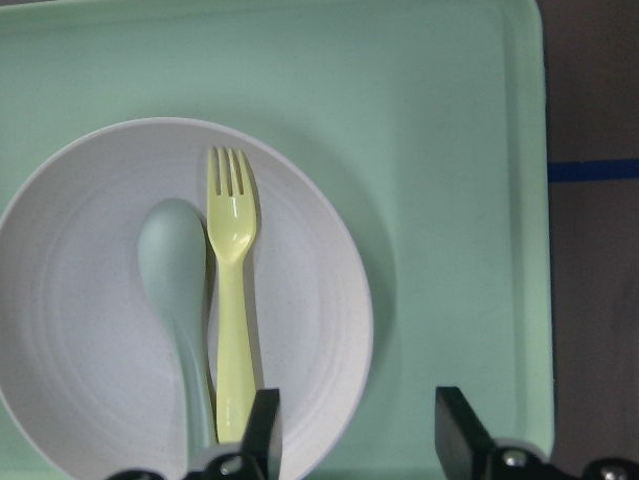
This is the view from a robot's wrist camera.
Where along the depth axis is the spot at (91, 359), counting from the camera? It's roughly 10.4 inches from the lens.
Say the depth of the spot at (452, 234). It's about 9.8 inches away.
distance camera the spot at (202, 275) It's 9.8 inches away.
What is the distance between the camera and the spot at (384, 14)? The spot at (384, 14) sits about 9.7 inches away.
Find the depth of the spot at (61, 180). Somewhere near 9.5 inches.
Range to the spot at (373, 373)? 10.1 inches.
